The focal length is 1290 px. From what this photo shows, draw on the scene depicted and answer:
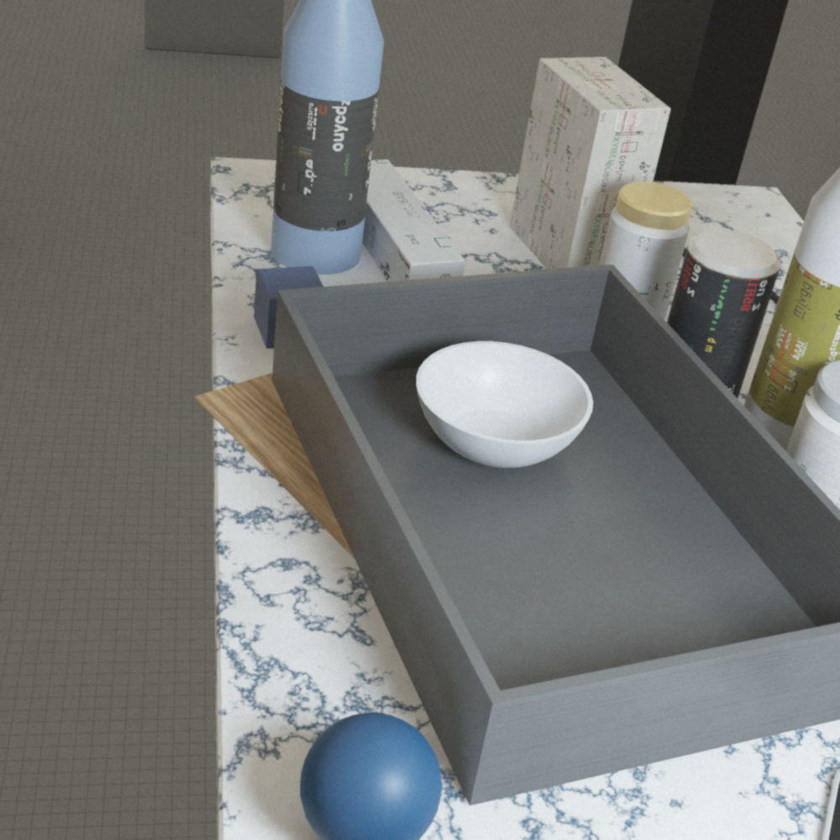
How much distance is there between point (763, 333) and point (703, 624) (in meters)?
0.377

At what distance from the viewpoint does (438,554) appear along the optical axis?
78.8 centimetres

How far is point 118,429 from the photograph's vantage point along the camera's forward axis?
6.671ft

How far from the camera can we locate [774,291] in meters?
1.129

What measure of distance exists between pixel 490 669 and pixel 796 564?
0.689 feet

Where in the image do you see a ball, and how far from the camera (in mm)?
(370, 780), 573 mm

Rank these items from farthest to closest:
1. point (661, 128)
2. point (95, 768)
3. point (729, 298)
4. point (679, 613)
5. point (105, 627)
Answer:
point (105, 627) > point (95, 768) > point (661, 128) > point (729, 298) > point (679, 613)

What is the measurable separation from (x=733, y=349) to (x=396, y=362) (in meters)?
0.243

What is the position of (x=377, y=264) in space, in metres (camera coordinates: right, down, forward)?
(-0.035, -0.130, 1.077)

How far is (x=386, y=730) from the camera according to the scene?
1.937 ft

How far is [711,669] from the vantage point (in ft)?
2.117

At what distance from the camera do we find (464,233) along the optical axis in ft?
3.765

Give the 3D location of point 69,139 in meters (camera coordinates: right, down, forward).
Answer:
(-0.779, -0.622, 2.861)

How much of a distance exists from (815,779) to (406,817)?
0.241m

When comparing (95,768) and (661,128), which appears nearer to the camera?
(661,128)

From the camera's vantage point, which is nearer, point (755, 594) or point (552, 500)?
point (755, 594)

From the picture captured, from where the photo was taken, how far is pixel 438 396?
893 mm

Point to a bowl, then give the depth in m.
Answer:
[502,402], 0.914 m

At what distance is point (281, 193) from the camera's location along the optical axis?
3.377 feet
